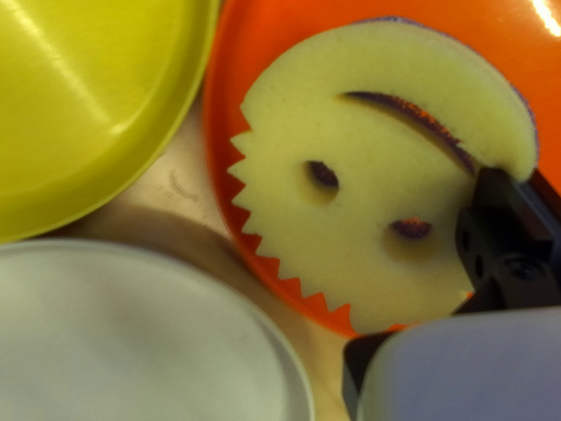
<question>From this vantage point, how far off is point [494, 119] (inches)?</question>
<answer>5.2 in</answer>
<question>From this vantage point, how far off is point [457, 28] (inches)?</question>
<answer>9.0 in</answer>
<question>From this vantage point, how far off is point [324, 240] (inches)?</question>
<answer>6.9 in</answer>
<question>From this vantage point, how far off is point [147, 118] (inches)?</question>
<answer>9.1 in</answer>
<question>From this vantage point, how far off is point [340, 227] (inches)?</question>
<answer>6.7 in</answer>
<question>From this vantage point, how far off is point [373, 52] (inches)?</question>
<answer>5.3 in</answer>
